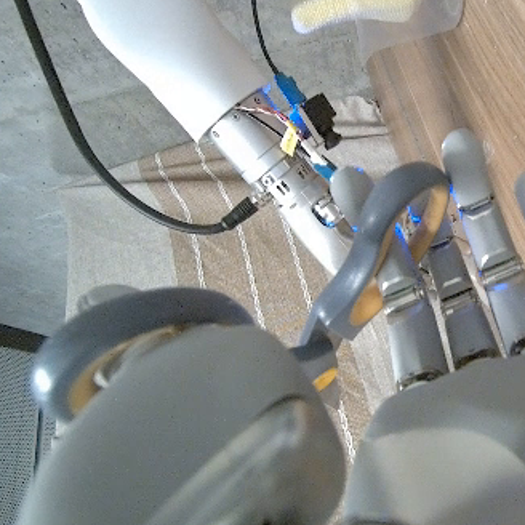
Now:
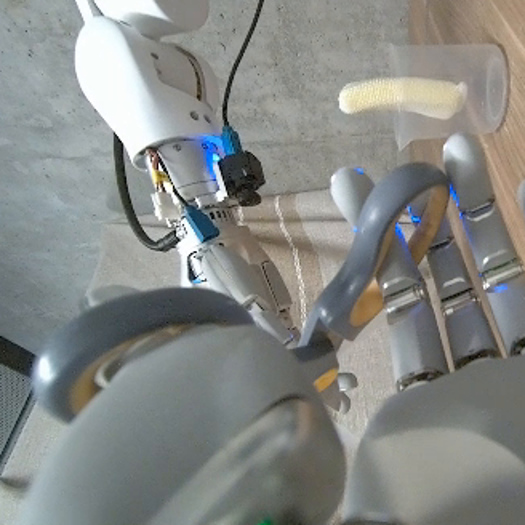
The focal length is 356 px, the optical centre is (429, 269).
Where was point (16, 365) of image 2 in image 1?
[20, 345]
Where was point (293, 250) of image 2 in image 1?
hidden
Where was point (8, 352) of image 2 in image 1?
[6, 335]
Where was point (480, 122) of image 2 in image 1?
[440, 19]
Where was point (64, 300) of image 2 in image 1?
[43, 274]
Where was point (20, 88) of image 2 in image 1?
out of view
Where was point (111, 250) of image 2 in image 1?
[76, 216]
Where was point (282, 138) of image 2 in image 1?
hidden
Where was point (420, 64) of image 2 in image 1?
out of view
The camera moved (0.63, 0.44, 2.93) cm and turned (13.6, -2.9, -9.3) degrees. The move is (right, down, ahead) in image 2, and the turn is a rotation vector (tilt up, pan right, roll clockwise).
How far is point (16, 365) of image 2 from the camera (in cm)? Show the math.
In image 1: (20, 345)
Lens distortion: small, but non-square pixels can throw off triangulation
Estimated depth ≈ 138.9 cm
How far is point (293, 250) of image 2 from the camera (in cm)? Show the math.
In image 1: hidden, so can't triangulate
Estimated depth ≈ 95.8 cm
